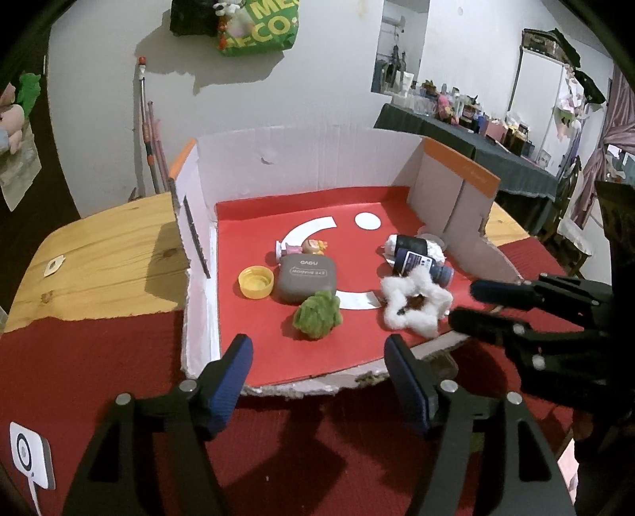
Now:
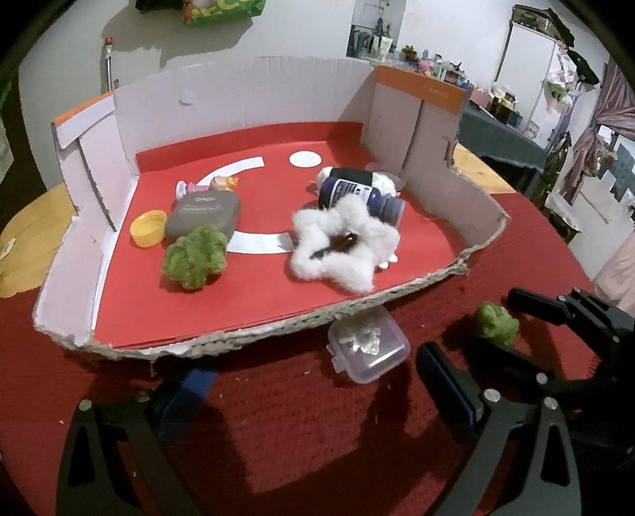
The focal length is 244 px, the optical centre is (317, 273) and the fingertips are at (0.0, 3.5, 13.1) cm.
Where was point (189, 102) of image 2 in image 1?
[270, 161]
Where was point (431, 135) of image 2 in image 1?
[469, 209]
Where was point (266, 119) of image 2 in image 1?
[335, 182]
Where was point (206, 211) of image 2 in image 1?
[314, 275]
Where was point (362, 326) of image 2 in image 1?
[436, 363]
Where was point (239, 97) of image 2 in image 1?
[315, 162]
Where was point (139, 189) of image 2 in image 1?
[221, 237]
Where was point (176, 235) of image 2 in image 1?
[293, 294]
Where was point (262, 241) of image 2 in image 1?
[356, 299]
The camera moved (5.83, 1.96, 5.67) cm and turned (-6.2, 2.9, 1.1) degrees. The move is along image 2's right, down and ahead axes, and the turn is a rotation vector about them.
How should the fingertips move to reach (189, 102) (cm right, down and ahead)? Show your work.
Match in image 1: (270, 161)
Lens distortion: too large to triangulate
Estimated depth ≈ 16.8 cm
Right of the camera ≈ -12.4 cm
Down from the camera ≈ -16.5 cm
Offset = (right, down, depth) - fingertips = (-12.4, -16.5, 16.8) - (0.0, 3.5, 13.1) = (-12.4, -20.0, 3.7) cm
Between the fingers? no
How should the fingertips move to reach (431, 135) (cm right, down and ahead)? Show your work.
Match in image 1: (469, 209)
Lens distortion: too large to triangulate
Estimated depth ≈ 16.8 cm
Right of the camera ≈ 9.7 cm
Down from the camera ≈ -11.8 cm
Offset = (right, down, depth) - fingertips = (9.7, -11.8, 16.8) - (0.0, 3.5, 13.1) = (9.7, -15.3, 3.7) cm
Between the fingers? no
